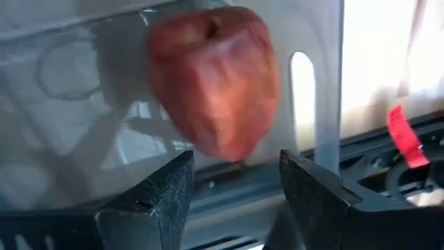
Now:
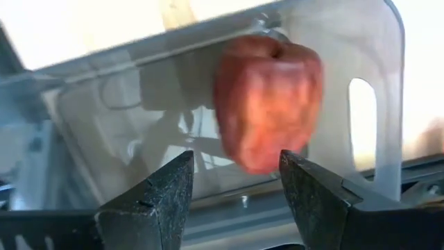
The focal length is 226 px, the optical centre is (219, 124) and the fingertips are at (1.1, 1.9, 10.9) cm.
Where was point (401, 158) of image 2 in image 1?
[339, 136]
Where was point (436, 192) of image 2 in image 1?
[378, 165]
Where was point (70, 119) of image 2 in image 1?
out of view
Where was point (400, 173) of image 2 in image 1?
[338, 151]
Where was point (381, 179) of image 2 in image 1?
[320, 158]
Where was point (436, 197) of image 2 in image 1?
[379, 170]
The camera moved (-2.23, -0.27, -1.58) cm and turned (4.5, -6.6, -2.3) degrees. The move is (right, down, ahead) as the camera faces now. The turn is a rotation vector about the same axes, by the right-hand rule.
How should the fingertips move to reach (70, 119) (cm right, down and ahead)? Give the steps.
In image 1: out of view, so can't triangulate
Estimated depth: about 16.5 cm
Right of the camera = (x - centre x) * depth / focal length = (70 - 219) * 16.5 / 226 = -10.9 cm
Down from the camera = (y - centre y) * depth / focal length = (119 - 124) * 16.5 / 226 = -0.4 cm
Offset = (right, down, depth) - fingertips = (-10.9, -0.4, 16.5) - (1.1, 1.9, 10.9) = (-12.0, -2.3, 5.6) cm
Between the fingers? no
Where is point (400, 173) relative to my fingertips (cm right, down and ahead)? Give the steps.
In image 1: (338, 151)
Lens distortion: too large to triangulate
Estimated depth: about 17.9 cm
Right of the camera: about 14.6 cm
Down from the camera: about 4.0 cm
Offset = (right, down, depth) - fingertips = (14.6, 4.0, 17.9) - (1.1, 1.9, 10.9) = (13.5, 2.1, 7.0) cm
Between the fingers? no
